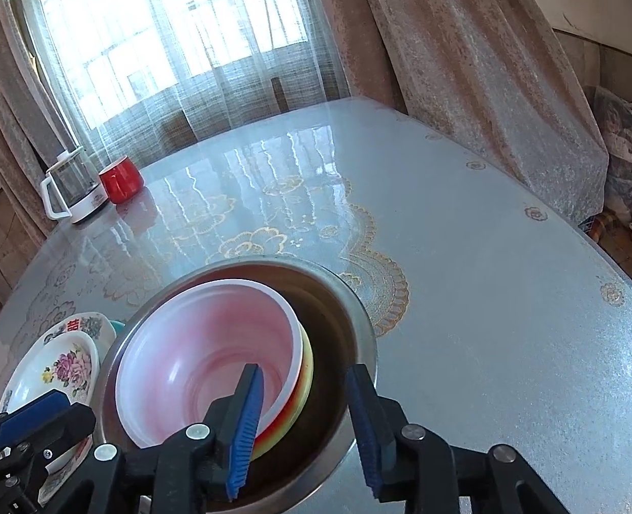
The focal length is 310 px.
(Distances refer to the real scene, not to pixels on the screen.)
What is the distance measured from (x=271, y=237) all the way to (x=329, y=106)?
1.878 ft

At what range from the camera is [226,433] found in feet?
0.24

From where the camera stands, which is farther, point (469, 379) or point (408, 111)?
point (408, 111)

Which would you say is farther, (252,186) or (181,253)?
(252,186)

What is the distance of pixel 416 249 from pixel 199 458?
0.24 m

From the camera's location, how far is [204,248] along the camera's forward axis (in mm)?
350

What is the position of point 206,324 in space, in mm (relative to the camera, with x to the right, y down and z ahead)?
(-68, 41, 181)

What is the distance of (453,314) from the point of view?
0.20m

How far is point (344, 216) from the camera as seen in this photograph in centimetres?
33.1

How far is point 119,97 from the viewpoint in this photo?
885 mm

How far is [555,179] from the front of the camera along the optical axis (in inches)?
33.59

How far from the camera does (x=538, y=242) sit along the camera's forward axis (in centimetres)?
23.7

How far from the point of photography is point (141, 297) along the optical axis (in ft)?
1.01

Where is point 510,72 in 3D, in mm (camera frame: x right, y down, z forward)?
(638, -625, 748)

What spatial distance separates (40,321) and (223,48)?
0.97 meters

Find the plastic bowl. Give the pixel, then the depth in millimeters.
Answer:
(210, 360), 177 millimeters

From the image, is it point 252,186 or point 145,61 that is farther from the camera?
point 145,61

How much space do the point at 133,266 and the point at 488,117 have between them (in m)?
0.94
